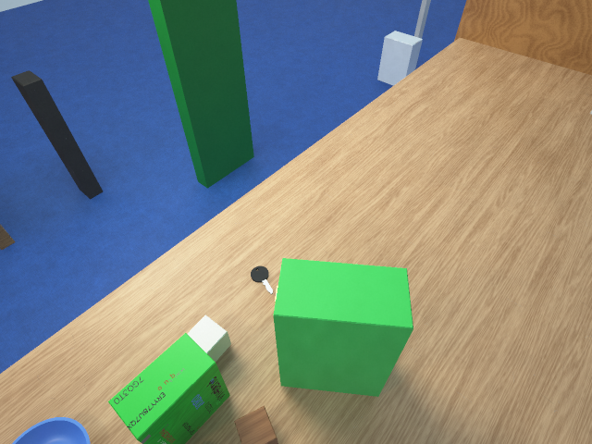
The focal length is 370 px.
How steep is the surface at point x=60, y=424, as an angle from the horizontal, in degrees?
50

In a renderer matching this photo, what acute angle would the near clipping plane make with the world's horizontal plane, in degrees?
42

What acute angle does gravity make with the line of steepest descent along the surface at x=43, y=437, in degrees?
50

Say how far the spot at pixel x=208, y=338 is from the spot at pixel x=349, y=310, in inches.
7.8

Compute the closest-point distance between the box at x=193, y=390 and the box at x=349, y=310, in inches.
2.2

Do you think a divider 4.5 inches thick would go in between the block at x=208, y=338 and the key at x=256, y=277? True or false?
false

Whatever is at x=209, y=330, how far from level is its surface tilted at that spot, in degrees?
0

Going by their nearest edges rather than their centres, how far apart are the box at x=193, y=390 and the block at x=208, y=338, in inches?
0.2

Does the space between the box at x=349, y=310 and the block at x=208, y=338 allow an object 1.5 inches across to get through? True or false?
true

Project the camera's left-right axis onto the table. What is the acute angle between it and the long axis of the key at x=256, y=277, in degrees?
41

